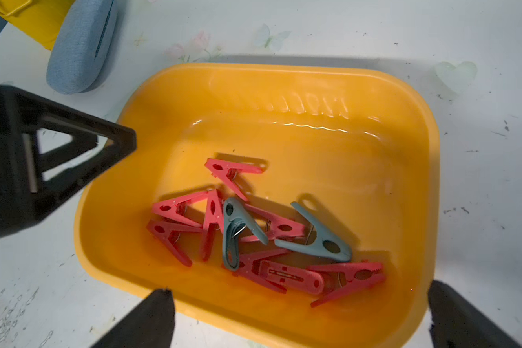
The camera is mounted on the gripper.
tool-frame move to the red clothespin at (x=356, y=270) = right by 45 mm / down by 72 mm / forward by 72 mm
